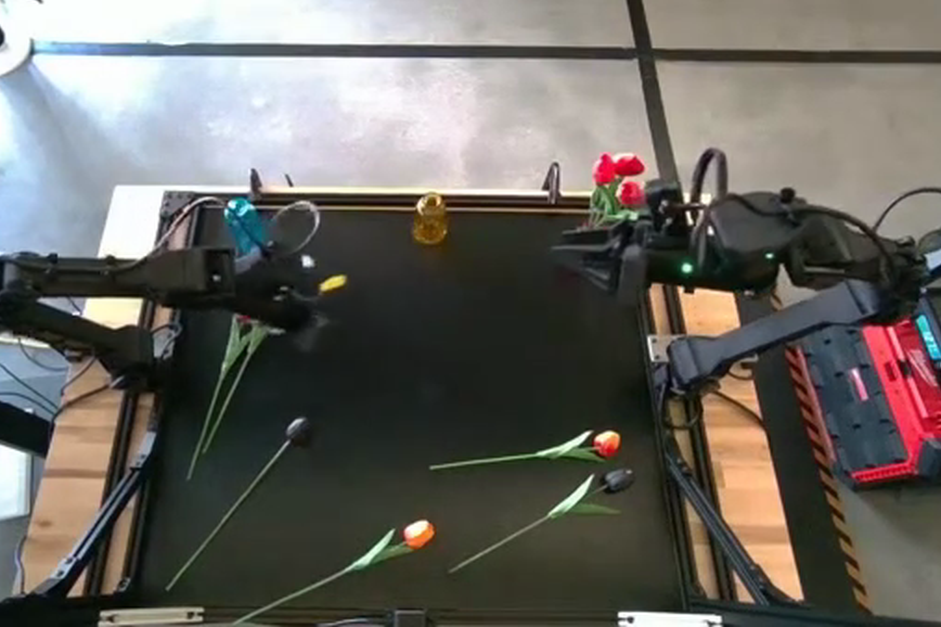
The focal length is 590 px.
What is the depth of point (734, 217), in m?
0.517
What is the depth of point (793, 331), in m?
0.800
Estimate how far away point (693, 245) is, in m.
0.586
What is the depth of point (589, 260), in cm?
62.1
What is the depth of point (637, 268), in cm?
54.9
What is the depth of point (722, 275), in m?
0.582
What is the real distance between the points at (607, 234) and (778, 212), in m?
0.185
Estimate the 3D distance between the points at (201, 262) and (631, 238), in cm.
52.0
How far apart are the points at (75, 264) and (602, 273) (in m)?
0.600
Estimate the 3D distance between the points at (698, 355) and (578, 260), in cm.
39.4
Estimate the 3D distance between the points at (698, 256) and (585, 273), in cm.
10.9
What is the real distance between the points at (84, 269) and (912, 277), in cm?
93.9
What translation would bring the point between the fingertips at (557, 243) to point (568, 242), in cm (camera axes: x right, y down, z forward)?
1.8, -0.4, 1.9
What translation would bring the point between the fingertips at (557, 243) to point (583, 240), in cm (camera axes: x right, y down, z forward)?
3.3, -0.5, 1.3
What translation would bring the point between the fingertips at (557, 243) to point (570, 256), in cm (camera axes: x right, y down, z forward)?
0.4, 1.7, -3.6
